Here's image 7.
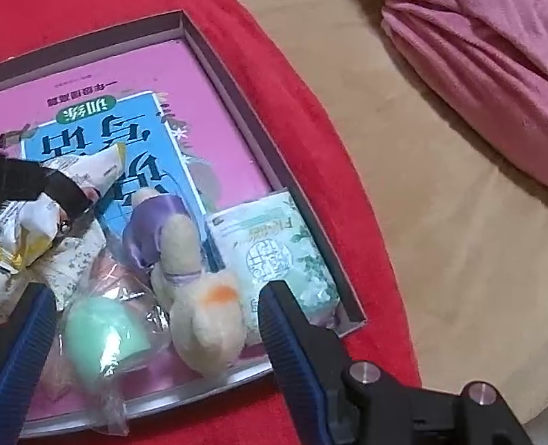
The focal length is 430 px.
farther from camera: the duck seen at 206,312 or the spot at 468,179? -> the spot at 468,179
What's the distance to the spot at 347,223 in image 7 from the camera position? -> 267 mm
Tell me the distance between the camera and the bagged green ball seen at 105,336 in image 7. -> 176 mm
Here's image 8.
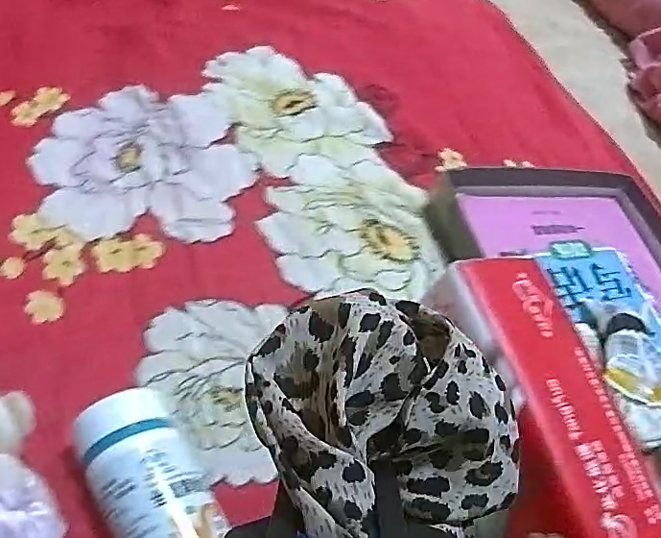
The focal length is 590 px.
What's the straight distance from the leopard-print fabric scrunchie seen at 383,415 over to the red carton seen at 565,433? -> 174 mm
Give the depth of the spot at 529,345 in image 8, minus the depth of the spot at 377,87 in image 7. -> -79 mm
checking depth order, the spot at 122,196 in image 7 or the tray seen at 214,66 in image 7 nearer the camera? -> the spot at 122,196 in image 7
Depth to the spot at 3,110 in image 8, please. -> 395 mm
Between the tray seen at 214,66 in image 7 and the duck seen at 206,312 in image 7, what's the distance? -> 215 mm
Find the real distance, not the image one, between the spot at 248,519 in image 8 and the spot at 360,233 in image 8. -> 211 mm
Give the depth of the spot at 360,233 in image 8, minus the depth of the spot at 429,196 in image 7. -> 106 mm
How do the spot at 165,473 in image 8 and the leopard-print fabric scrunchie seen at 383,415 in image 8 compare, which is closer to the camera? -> the leopard-print fabric scrunchie seen at 383,415 in image 8
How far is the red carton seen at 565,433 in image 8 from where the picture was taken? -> 250 mm
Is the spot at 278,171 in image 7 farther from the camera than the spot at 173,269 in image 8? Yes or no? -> no
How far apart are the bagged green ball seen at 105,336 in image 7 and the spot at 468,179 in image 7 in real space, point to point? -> 282 mm
